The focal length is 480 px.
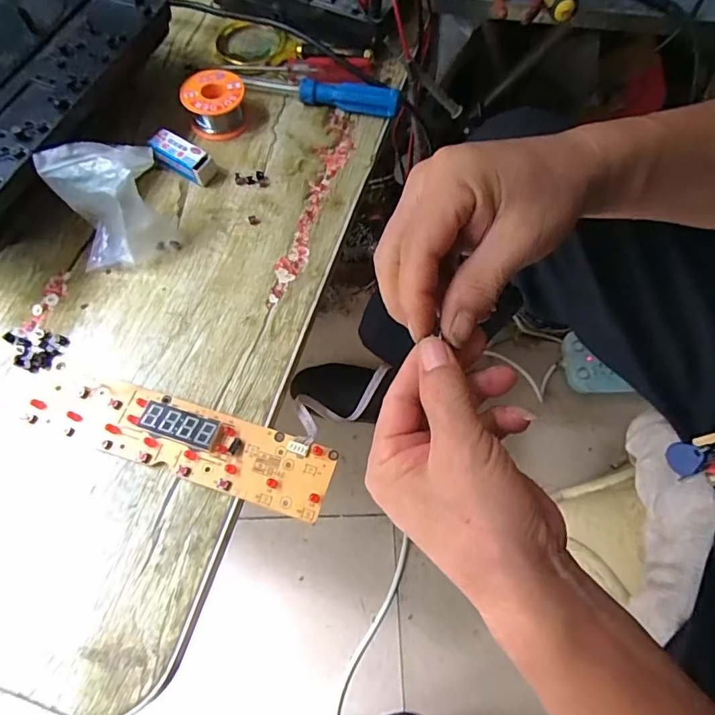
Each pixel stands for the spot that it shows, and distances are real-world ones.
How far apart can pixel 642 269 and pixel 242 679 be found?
70.2 centimetres

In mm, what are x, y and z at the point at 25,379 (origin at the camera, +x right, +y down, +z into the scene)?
(-228, 15, 332)

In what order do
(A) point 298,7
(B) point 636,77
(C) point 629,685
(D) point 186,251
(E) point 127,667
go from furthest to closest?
(B) point 636,77, (A) point 298,7, (D) point 186,251, (E) point 127,667, (C) point 629,685

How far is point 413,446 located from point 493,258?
0.342 feet

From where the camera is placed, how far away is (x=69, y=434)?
0.317 meters

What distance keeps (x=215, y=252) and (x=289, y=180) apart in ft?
0.301

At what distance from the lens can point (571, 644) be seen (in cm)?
20.5

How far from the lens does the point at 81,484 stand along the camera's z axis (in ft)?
1.003

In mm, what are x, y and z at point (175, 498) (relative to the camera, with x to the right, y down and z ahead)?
(-115, 89, 304)

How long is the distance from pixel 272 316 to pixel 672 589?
0.434 meters

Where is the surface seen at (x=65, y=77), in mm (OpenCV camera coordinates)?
(-233, -223, 385)

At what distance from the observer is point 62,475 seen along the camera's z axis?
308 mm

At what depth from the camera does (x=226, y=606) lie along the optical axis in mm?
698

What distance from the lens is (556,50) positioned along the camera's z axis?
2.560 ft

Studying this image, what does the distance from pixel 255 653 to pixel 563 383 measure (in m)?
0.646

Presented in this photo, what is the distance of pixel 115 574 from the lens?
0.940 feet

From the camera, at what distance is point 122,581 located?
0.935ft

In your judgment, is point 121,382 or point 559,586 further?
point 121,382

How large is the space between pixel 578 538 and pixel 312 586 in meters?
0.379

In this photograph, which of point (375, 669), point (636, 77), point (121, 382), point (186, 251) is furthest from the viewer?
point (636, 77)

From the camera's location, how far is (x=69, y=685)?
264 millimetres

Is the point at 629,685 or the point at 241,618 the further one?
the point at 241,618

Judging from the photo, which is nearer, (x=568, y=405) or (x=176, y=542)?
(x=176, y=542)
